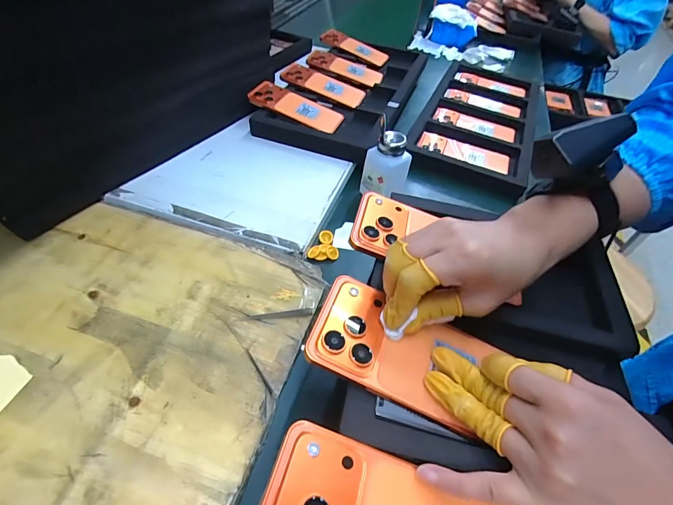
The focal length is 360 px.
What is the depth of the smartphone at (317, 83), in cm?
73.1
